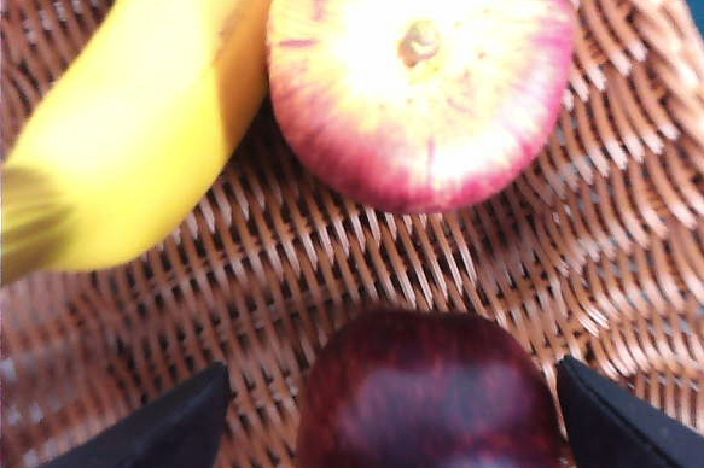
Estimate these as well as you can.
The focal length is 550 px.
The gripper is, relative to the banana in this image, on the right.
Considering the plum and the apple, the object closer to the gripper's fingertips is the plum.
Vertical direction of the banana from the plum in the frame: up
